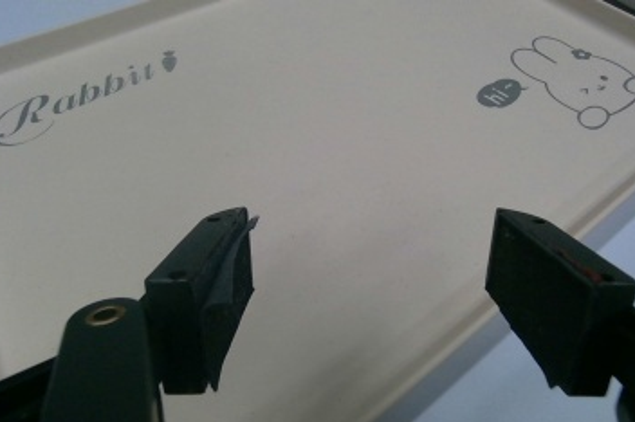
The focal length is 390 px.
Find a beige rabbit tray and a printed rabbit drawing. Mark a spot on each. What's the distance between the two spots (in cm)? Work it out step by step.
Beige rabbit tray: pixel (374, 119), depth ≈ 20.6 cm
Printed rabbit drawing: pixel (587, 82), depth ≈ 22.6 cm
Difference across the image ≈ 12.9 cm
Depth difference = 22.6 − 20.6 = 2.0 cm
Straight-line distance = √(difference across the image² + depth difference²) = √(12.9² + 2.0²) = 13.1 cm
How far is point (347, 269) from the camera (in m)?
0.159
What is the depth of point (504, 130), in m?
0.204
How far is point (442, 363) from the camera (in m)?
0.138
